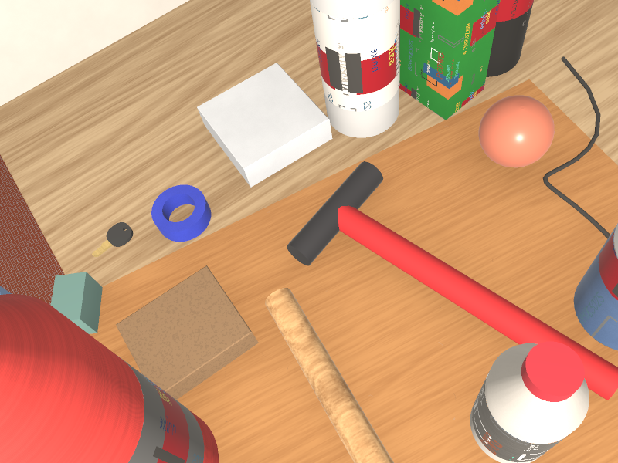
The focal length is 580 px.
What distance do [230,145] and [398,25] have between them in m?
0.193

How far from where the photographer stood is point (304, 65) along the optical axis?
65.2 cm

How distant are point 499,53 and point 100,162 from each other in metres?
0.428

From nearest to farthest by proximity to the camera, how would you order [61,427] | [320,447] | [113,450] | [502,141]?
[61,427] → [113,450] → [320,447] → [502,141]

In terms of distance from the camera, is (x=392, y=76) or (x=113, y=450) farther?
(x=392, y=76)

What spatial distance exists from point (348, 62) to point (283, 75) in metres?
0.120

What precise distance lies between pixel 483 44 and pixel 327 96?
0.153 meters

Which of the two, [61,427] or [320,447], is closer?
[61,427]

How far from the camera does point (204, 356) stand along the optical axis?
464 millimetres

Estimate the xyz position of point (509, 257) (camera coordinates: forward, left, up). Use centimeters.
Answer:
(50.2, -17.4, -2.2)

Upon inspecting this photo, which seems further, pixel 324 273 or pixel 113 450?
pixel 324 273

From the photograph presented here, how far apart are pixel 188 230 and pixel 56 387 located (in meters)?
0.310

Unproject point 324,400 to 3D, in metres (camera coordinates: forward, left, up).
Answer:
(0.440, -0.012, -0.129)

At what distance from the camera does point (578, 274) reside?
487 millimetres

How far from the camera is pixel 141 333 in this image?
18.94 inches

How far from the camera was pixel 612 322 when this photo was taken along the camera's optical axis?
419 mm

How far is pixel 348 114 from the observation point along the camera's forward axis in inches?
22.23

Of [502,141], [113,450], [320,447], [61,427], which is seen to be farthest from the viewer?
[502,141]

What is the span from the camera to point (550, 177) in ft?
1.762

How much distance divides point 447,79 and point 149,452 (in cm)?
40.5

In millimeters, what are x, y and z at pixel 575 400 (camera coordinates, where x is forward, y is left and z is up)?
(325, -150, -95)

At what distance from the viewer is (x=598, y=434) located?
1.389 ft

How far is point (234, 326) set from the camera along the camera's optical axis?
0.474m
